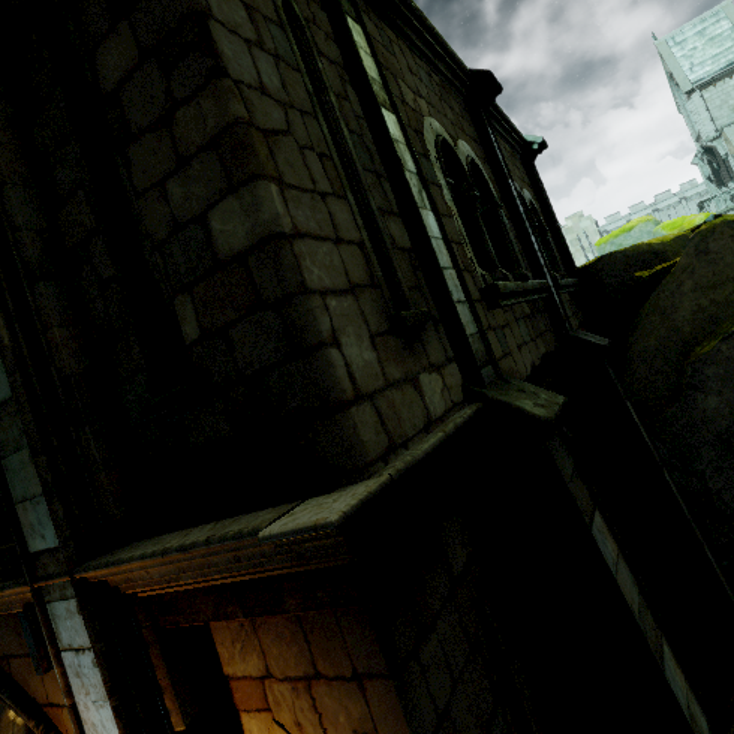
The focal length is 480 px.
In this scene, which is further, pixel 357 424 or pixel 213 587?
pixel 213 587

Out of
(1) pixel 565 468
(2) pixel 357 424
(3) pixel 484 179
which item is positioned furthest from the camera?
(3) pixel 484 179

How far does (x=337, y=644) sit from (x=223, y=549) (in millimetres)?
867

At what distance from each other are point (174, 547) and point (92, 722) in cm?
165

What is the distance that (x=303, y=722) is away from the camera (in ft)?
9.76

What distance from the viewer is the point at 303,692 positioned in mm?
2922

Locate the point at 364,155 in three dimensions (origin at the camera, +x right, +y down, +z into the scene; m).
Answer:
(0.00, -1.65, 3.58)

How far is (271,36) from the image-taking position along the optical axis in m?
2.96

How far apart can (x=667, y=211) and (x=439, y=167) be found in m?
77.6

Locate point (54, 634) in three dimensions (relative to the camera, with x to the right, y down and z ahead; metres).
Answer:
(-1.97, 1.68, 3.36)

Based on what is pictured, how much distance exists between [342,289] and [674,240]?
1004 cm

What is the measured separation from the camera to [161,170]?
2.73 metres

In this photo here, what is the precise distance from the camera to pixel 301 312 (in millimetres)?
2412

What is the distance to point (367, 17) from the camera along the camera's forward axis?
171 inches

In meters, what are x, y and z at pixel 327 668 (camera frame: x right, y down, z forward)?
(-0.20, 1.64, 2.80)

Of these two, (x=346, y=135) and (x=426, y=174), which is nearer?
(x=346, y=135)

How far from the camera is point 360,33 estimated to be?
4.09m

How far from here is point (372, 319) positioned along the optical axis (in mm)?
2896

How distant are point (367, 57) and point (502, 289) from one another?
2399 millimetres

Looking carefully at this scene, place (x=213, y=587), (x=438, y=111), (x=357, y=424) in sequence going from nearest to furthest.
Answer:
(x=357, y=424), (x=213, y=587), (x=438, y=111)

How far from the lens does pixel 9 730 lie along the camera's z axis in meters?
5.03

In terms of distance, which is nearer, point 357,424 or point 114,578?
point 357,424

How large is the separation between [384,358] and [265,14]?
2370mm
